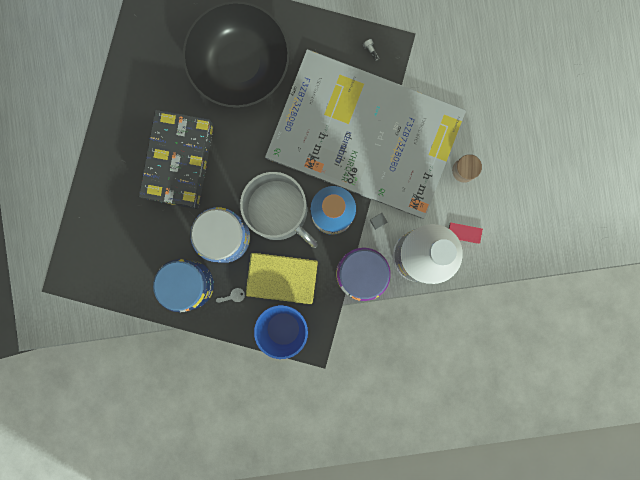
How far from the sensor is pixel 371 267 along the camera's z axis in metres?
1.287

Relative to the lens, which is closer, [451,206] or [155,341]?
[451,206]

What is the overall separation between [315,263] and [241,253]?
0.347 ft

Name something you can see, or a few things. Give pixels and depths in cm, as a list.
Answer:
- bottle [333,210]: 126.8 cm

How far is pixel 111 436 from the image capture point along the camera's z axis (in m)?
2.077

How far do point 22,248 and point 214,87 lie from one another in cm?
36.6

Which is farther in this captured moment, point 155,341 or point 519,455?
point 155,341

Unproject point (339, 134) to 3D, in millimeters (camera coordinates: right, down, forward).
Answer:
(28, -153, 1431)

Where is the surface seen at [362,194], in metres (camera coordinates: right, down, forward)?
(0.061, -0.066, 1.428)

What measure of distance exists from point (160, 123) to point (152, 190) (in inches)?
3.73

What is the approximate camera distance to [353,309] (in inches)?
82.05

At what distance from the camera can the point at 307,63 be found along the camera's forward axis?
143.4 centimetres

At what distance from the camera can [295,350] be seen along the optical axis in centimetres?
136.6

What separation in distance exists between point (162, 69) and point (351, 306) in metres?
0.801

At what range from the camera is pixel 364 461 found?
2.074 metres

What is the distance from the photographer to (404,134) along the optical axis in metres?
1.431

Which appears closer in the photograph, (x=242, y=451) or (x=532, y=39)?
(x=532, y=39)

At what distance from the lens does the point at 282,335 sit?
1.434 m
